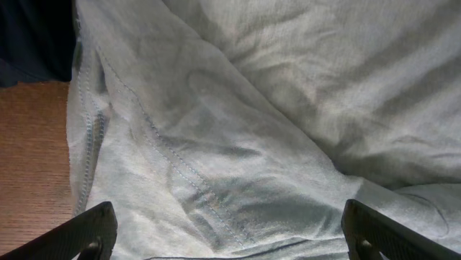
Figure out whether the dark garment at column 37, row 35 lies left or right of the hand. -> left
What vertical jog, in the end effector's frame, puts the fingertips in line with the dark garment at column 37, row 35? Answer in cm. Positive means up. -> +6.5
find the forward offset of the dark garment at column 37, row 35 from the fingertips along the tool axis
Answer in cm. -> 3.7
